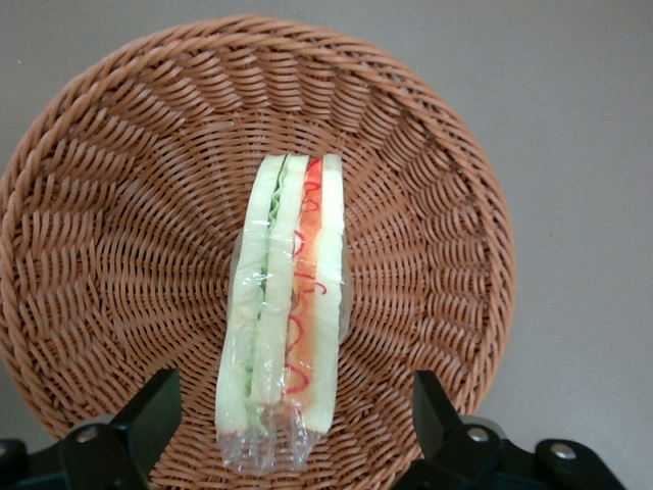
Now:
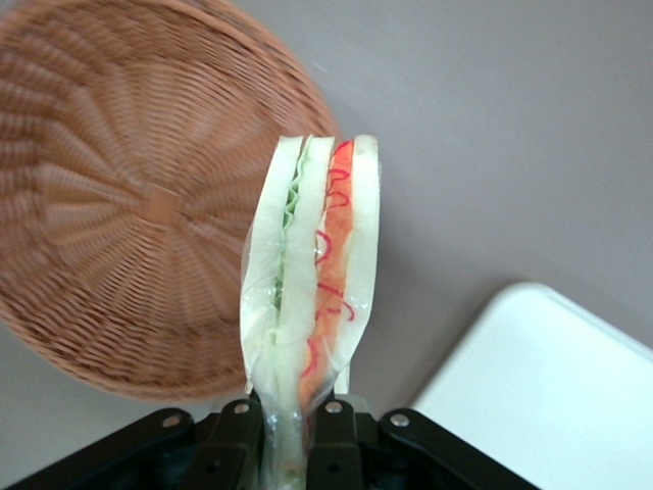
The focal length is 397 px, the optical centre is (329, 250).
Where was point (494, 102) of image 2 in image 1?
[615, 282]
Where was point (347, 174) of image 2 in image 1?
moved
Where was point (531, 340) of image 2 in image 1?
out of view
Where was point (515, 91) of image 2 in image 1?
[636, 279]
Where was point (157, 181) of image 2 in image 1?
hidden
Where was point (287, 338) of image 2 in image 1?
moved
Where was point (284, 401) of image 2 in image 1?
moved
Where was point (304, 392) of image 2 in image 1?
moved
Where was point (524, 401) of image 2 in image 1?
out of view
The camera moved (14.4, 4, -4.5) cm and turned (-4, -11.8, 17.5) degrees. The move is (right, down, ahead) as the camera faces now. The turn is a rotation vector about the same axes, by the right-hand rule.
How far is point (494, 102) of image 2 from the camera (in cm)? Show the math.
Same point in image 1: (615, 282)
Lens distortion: small
Without the rotation = (615, 282) rotated by (4, 11.8, -17.5) degrees = (755, 138)
Disparity in x = 755 - 494 = 261 px
Pixels from centre = 755 - 329 = 426 px
Depth = (focal length · move right - pixels from centre · move ahead) / disparity = (397 · 14.4 - 426 · (-4.5)) / 261 = (5716.8 - (-1917)) / 261 = 7633.8 / 261 = 29.2 cm
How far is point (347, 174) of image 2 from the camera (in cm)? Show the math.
Same point in image 1: it moved, so can't triangulate
Estimated depth ≈ 15.6 cm
